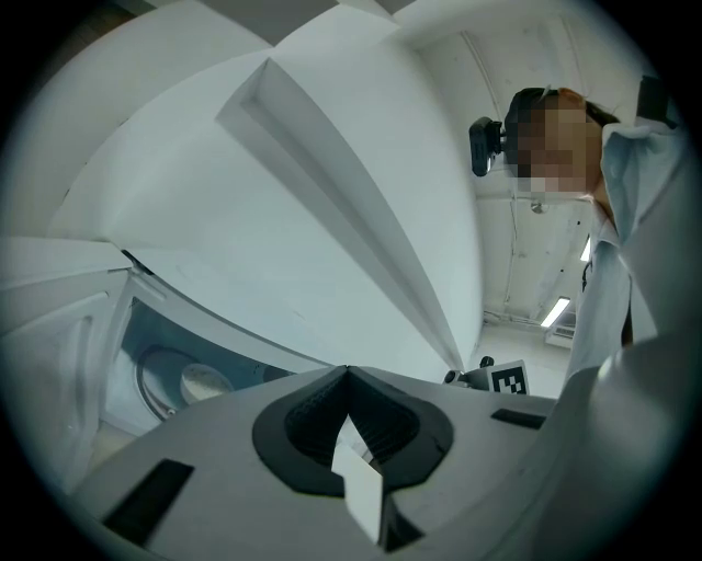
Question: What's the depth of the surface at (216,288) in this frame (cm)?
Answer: 35 cm

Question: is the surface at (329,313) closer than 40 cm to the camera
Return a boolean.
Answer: false

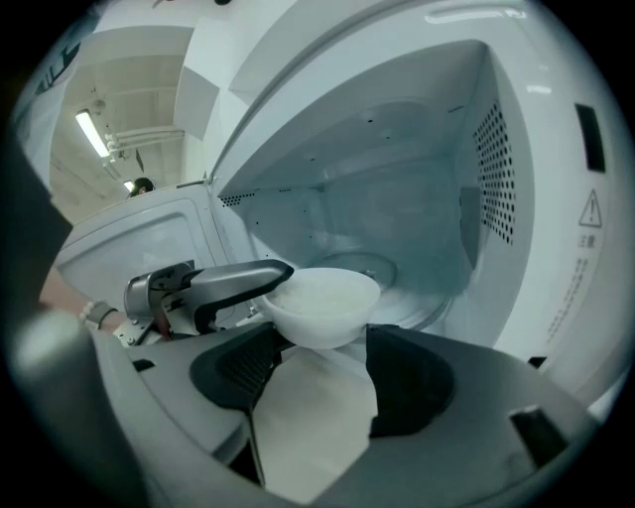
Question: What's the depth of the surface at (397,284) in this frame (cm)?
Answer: 20 cm

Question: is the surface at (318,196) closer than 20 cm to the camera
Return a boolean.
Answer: false

